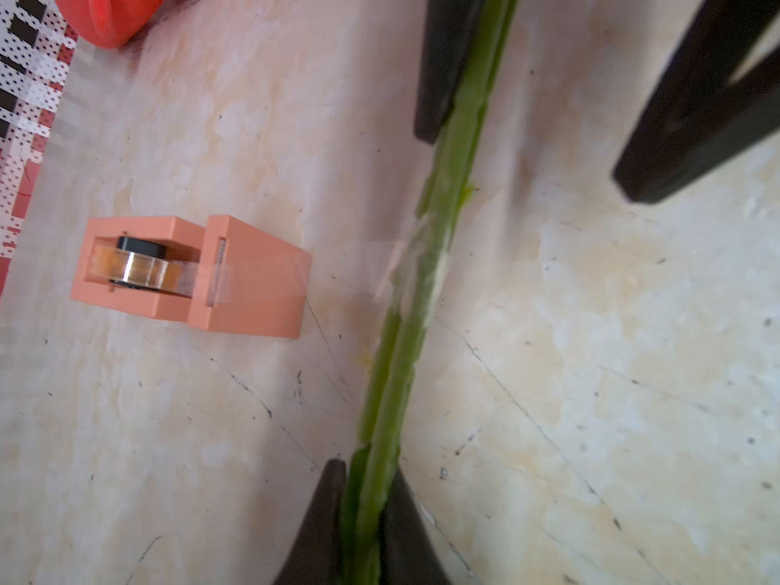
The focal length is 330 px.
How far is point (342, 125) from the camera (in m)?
0.180
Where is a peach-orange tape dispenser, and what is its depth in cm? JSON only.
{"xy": [219, 277], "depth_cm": 12.6}
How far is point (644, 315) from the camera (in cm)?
10.9
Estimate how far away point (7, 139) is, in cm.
38.5
